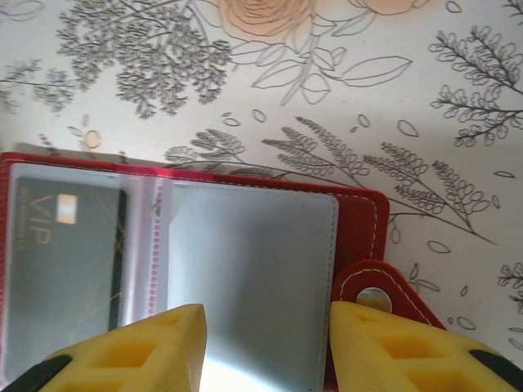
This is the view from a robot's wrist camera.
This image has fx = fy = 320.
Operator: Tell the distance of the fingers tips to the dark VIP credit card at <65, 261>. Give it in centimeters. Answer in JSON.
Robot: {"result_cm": 8.8}
